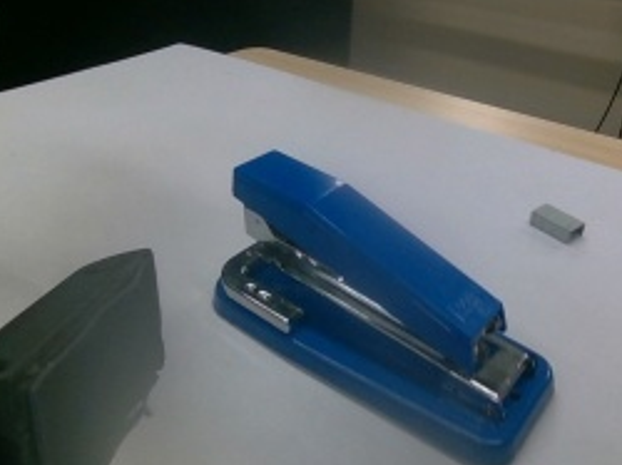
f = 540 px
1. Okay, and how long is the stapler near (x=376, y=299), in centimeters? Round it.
13 centimeters
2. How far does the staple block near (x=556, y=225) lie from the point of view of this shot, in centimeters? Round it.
27 centimeters
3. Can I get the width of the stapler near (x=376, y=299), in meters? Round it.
0.06 meters
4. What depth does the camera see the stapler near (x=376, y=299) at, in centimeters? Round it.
18 centimeters
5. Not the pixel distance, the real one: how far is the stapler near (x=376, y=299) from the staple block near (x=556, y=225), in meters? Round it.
0.13 meters
